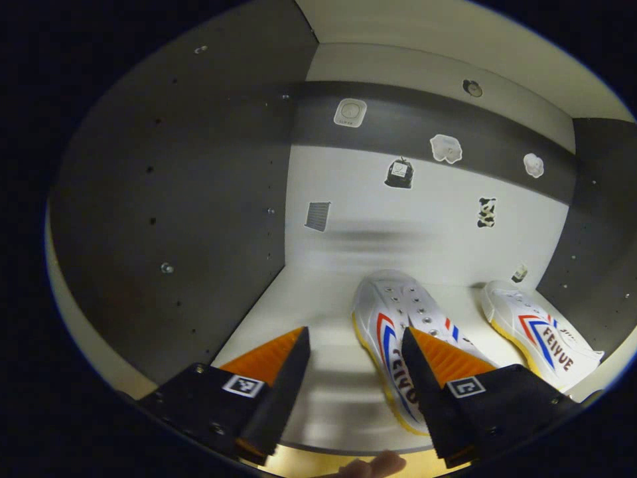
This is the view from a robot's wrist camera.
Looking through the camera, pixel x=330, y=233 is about 31 centimeters away.
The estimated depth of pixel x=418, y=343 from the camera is 11 centimeters.
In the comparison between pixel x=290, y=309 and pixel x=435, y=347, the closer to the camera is pixel x=435, y=347.
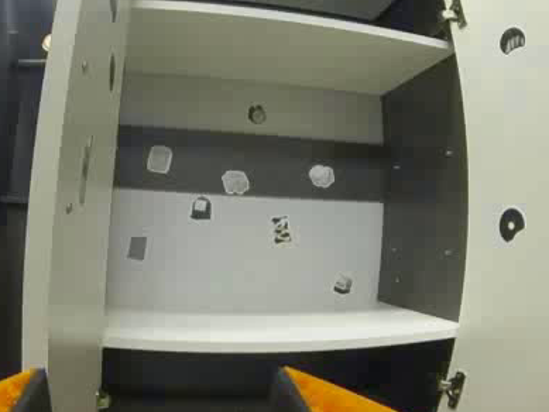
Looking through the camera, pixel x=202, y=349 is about 45 centimeters away.
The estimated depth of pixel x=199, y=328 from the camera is 53 centimeters.
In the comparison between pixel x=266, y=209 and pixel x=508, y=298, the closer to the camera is pixel x=508, y=298.
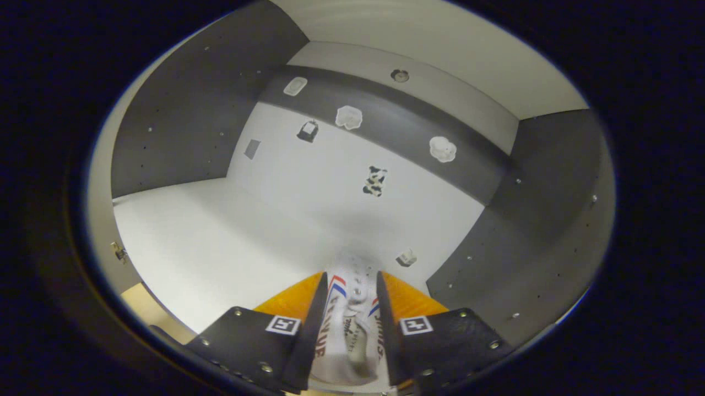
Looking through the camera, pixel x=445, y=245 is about 28 centimeters away.
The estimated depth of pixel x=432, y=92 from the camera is 23 centimeters.
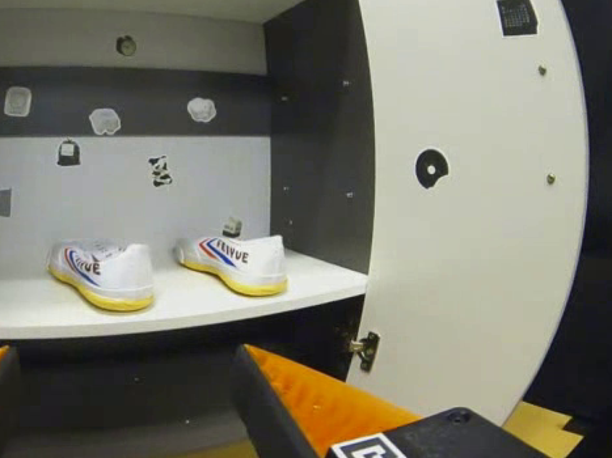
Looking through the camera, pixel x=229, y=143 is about 67 centimeters away.
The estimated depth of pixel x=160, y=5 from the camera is 53 centimeters.
